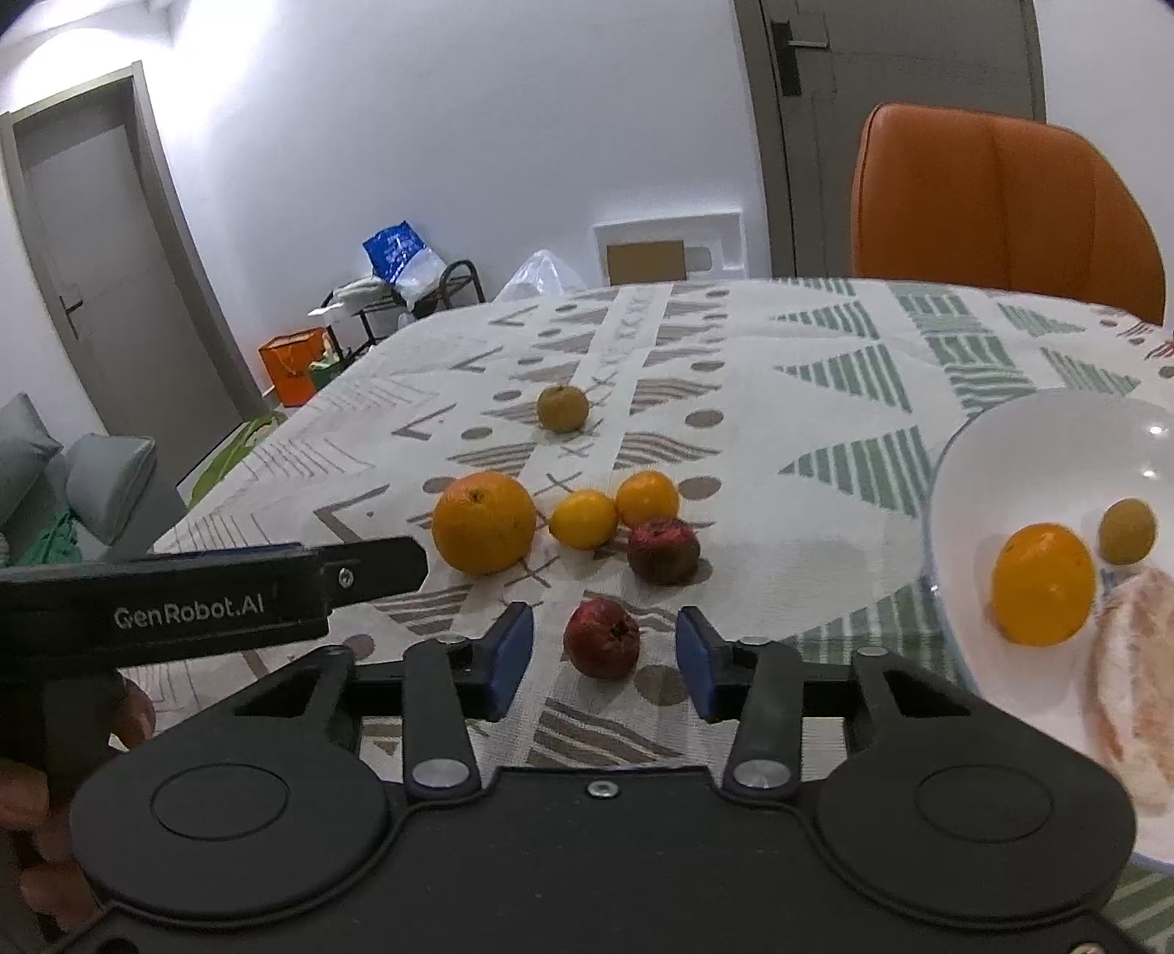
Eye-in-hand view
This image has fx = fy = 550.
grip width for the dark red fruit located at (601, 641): 23mm.
